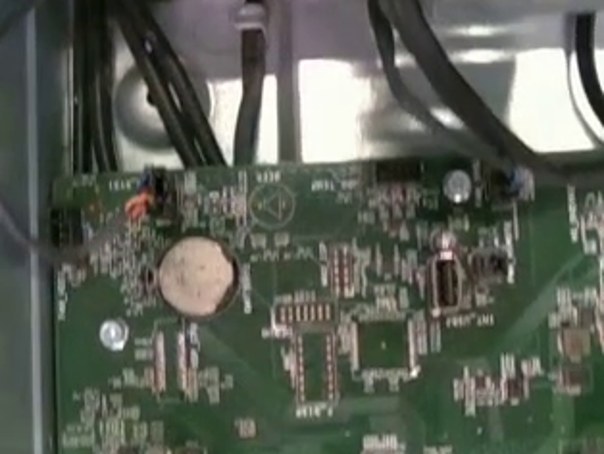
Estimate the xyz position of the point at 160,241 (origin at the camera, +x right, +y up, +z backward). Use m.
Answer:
(-0.038, -0.004, -0.210)

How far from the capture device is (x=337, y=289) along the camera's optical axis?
0.671ft

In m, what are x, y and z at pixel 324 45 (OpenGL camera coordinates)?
(0.007, 0.053, -0.229)

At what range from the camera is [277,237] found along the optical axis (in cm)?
20.8

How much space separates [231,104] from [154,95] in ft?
0.073

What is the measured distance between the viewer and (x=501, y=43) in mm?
225

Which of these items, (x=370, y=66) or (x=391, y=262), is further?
(x=370, y=66)

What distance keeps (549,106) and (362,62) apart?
5.6cm

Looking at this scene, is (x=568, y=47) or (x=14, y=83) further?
(x=568, y=47)

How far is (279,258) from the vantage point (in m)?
0.207

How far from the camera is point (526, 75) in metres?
0.223

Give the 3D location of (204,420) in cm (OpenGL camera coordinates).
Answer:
(-2.6, -5.2, -20.2)

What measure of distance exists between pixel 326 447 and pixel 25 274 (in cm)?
9.0

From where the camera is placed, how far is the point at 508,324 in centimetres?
20.0

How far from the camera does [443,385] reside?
0.653 feet

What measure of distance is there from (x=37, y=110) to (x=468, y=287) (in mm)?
125

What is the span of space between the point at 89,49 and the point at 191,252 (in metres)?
0.075

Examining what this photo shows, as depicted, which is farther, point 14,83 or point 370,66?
point 370,66

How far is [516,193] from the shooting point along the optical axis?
0.669 feet

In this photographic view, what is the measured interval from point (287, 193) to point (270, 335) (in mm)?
39

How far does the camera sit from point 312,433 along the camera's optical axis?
0.200 metres
